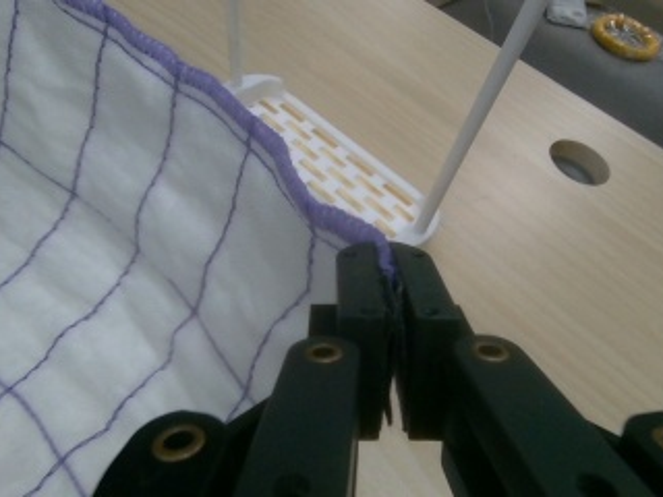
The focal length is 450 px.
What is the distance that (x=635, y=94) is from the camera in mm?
1613

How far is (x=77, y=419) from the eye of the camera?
0.640ft

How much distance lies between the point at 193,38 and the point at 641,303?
373 millimetres

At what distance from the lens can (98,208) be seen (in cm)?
24.8

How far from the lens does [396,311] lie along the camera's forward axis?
89 mm

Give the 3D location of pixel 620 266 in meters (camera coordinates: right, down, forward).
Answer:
(0.192, 0.012, 0.295)

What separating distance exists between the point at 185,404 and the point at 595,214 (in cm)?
29.5

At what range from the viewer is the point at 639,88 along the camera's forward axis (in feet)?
5.388

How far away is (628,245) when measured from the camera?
1.005 ft

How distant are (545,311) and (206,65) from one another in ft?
0.964

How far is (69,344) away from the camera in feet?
0.695

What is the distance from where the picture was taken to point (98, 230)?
0.245 meters

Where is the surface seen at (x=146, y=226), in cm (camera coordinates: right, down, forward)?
(-9.9, -1.2, 24.1)

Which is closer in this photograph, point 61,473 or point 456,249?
point 61,473

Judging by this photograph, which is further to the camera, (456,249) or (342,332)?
(456,249)

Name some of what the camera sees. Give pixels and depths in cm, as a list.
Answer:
- cloth (104, 239): 24.3 cm

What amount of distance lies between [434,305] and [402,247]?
0.030m

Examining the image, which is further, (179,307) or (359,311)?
(179,307)
